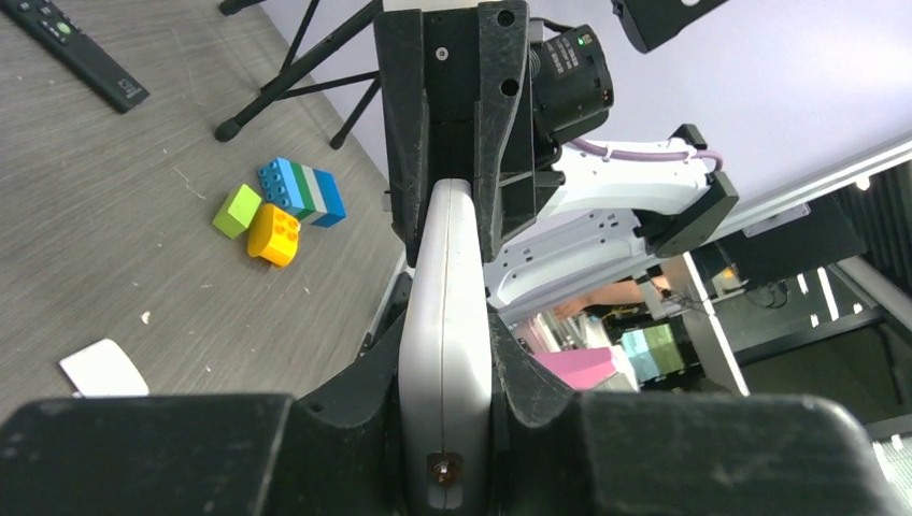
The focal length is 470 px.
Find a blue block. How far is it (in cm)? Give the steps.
Pixel: (333, 215)
Edge pixels: (328, 226), (330, 174)
Size in pixels = sqrt((330 - 328)**2 + (226 - 174)**2) = 52 px
Physical size ~ 7.0 cm
Distance from the camera = focal length * physical size / size in pixels = 470 * 7.0 / 52 = 63.3 cm
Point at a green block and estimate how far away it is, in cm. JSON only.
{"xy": [232, 219], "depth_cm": 44.3}
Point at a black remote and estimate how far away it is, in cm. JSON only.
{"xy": [48, 26], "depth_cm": 37.1}
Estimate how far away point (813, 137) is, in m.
0.754
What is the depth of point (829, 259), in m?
0.924
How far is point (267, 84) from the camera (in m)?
0.589
